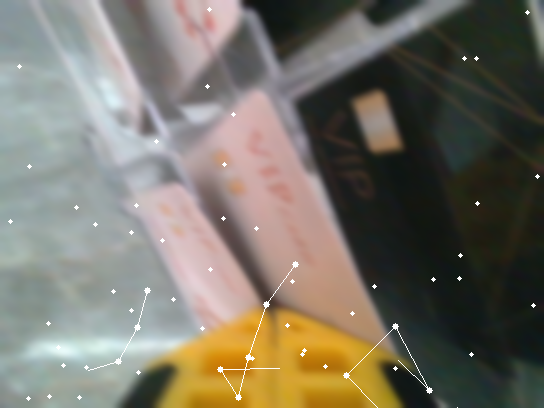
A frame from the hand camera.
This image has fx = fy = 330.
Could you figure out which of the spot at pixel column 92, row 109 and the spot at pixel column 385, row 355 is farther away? the spot at pixel column 92, row 109
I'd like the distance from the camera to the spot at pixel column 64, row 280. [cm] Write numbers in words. thirteen centimetres
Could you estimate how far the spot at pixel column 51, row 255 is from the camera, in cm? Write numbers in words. thirteen centimetres
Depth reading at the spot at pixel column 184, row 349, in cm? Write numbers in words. seven centimetres
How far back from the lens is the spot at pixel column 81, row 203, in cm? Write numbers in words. thirteen centimetres
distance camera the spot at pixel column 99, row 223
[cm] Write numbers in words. thirteen centimetres
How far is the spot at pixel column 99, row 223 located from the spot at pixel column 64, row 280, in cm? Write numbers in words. three centimetres
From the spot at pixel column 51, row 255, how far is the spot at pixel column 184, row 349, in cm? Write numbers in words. nine centimetres
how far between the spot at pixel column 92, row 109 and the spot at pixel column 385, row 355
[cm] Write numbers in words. twelve centimetres
